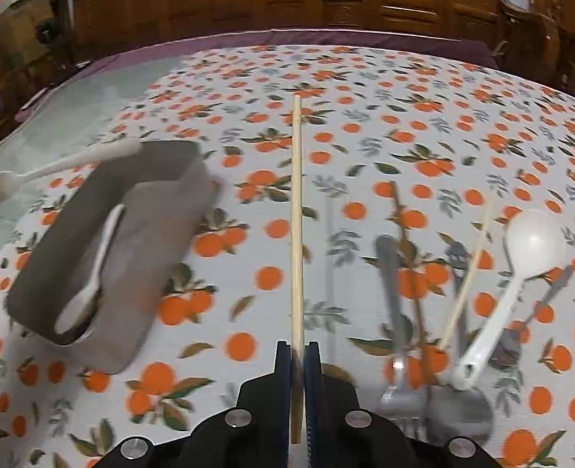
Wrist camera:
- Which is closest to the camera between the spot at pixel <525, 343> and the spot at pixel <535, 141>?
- the spot at pixel <525, 343>
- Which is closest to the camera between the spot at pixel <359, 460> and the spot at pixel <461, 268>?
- the spot at pixel <359, 460>
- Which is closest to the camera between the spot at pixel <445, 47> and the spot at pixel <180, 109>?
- the spot at pixel <180, 109>
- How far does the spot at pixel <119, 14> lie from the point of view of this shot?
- 128.3 centimetres
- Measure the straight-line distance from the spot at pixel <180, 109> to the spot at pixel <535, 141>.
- 50.5 centimetres
